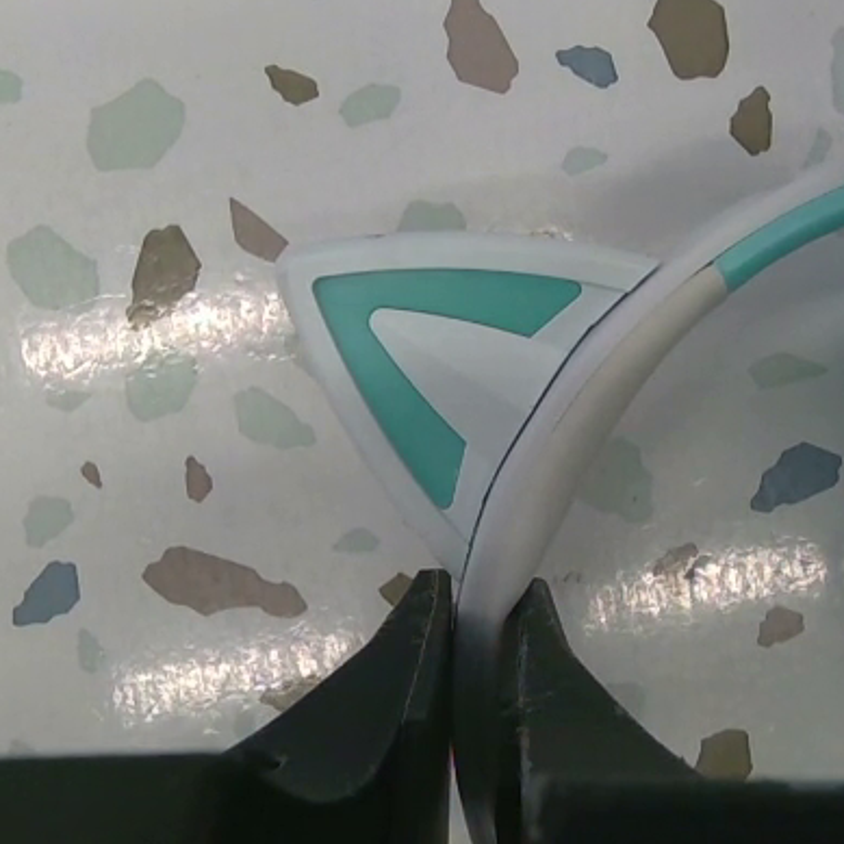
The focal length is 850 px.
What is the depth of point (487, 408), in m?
0.119
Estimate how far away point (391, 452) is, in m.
0.120
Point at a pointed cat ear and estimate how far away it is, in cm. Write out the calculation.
Location: (443, 352)
Opposite edges: (293, 252), (535, 405)
Apparent span = √((535 − 293)² + (405 − 252)²) = 286 px
Real span ≈ 3.9 cm
Depth = focal length × real span / apparent span = 850 × 3.9 / 286 = 11.6 cm
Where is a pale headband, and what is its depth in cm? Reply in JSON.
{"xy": [691, 300], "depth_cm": 11.3}
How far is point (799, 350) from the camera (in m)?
0.167
